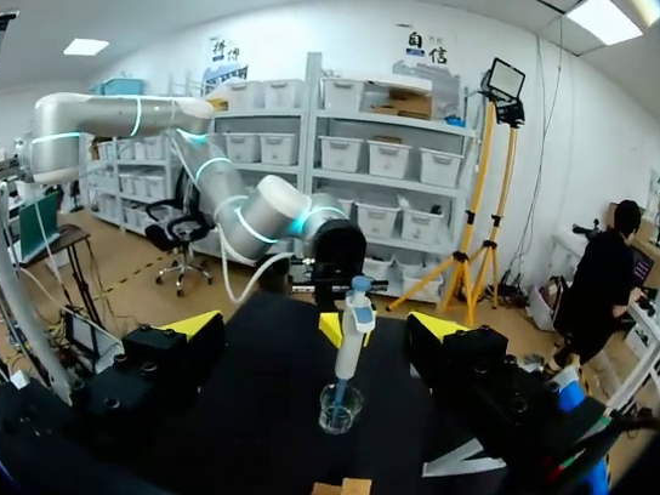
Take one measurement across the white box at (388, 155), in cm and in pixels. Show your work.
Actual span ≈ 21.8 cm
Edge pixels: (386, 176), (390, 143)
Span in pixels = √((390 - 386)² + (176 - 143)²) = 33 px
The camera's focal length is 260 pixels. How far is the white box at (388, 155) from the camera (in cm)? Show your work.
Distance = focal length · actual span / span in pixels = 260 · 21.8 / 33 = 171.8 cm
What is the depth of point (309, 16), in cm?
182.2
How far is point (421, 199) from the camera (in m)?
1.979
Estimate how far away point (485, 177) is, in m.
1.796
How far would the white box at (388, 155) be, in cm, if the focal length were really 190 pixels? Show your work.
Distance = focal length · actual span / span in pixels = 190 · 21.8 / 33 = 125.5 cm
